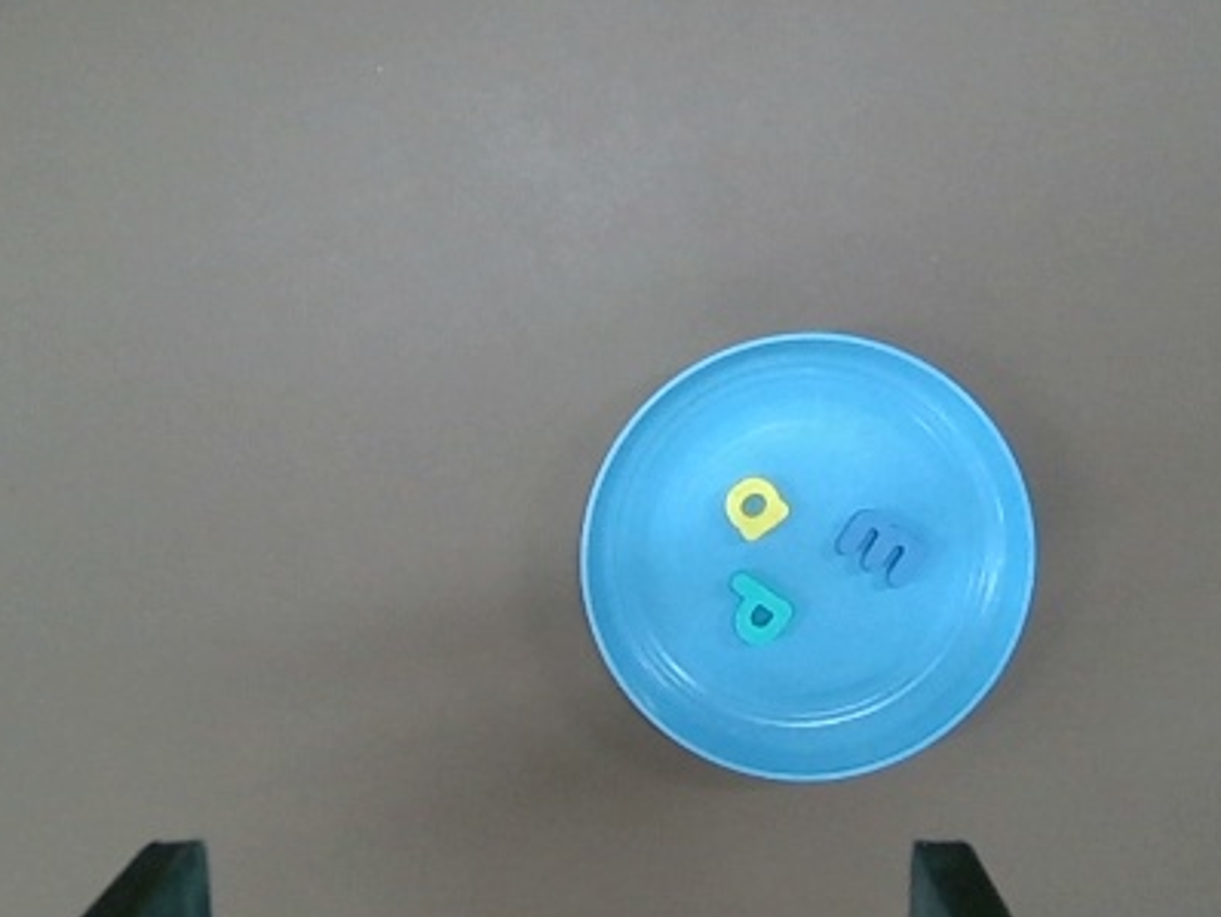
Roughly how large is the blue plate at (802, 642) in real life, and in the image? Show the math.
Actual span ~ 19.5 cm
Edge pixels: (584, 558), (1035, 558)
Apparent span = 1035 - 584 = 451 px
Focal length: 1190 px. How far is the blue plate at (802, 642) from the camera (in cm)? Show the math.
Depth = focal length * actual span / apparent span = 1190 * 19.5 / 451 = 51.5 cm
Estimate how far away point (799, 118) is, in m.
0.529
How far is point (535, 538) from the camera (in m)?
0.540
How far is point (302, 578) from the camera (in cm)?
54.0
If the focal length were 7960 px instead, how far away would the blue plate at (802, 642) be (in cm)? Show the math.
Depth = focal length * actual span / apparent span = 7960 * 19.5 / 451 = 344.2 cm
